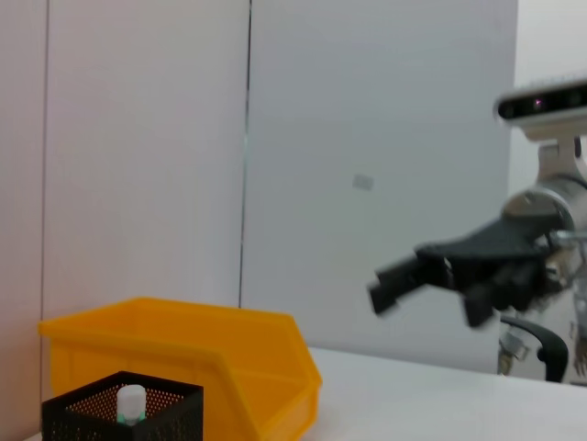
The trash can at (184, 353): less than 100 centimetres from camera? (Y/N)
Y
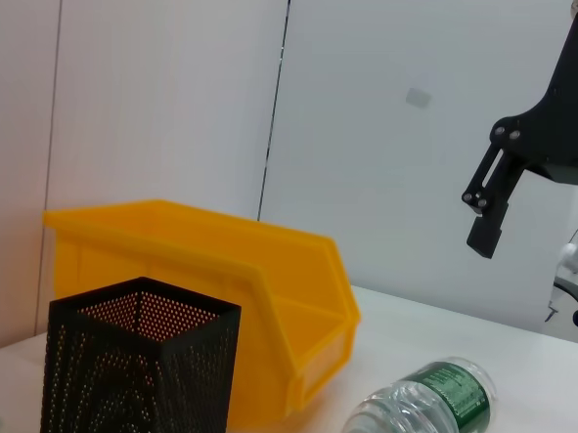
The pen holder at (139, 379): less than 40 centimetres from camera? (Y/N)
Y
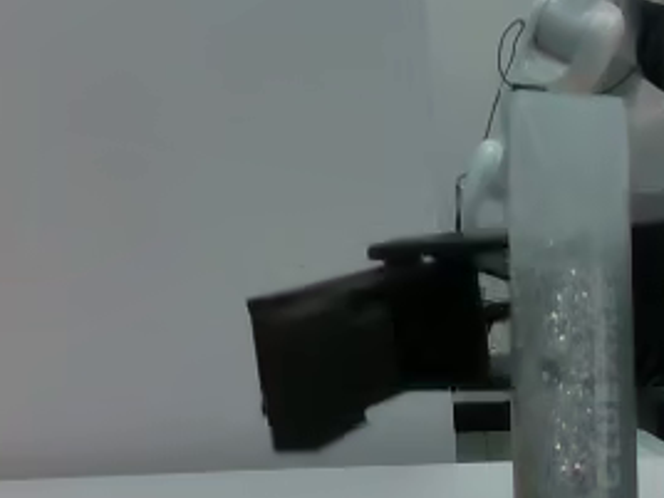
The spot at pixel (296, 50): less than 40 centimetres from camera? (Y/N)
N
